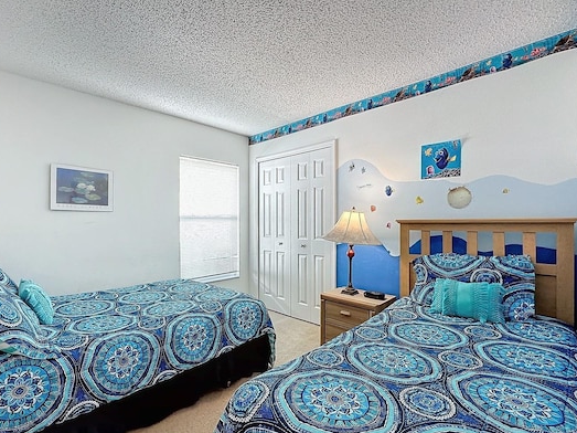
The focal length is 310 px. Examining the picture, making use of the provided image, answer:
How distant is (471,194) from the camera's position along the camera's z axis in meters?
2.59

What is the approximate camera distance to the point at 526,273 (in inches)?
81.3

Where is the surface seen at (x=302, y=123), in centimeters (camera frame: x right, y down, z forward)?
(15, -112, 377)

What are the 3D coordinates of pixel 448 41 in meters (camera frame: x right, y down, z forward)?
(1.07, -1.18, 2.21)

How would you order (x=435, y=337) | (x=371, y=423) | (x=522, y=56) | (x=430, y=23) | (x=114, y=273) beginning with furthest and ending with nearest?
(x=114, y=273), (x=522, y=56), (x=430, y=23), (x=435, y=337), (x=371, y=423)

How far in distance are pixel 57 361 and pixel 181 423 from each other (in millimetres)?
834

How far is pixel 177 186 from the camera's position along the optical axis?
3.52 metres

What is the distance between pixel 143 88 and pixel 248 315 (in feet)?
7.24

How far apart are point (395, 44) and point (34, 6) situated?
2218 millimetres

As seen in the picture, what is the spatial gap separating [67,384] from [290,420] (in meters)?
1.26

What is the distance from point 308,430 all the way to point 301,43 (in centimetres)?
217

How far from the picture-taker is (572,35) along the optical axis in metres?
2.19

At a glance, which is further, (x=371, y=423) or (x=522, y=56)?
(x=522, y=56)

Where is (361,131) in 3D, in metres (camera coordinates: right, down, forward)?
(0.73, -0.86, 3.25)

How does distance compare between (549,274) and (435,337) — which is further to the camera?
(549,274)

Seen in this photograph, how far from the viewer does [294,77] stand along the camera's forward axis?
2.65 m

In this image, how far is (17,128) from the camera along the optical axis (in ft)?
7.97

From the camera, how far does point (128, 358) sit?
172 cm

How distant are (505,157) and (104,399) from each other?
121 inches

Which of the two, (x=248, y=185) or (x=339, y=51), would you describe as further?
(x=248, y=185)

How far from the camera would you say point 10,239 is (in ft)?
7.84

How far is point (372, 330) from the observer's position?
1.74 m

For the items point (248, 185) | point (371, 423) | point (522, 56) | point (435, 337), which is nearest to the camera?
point (371, 423)
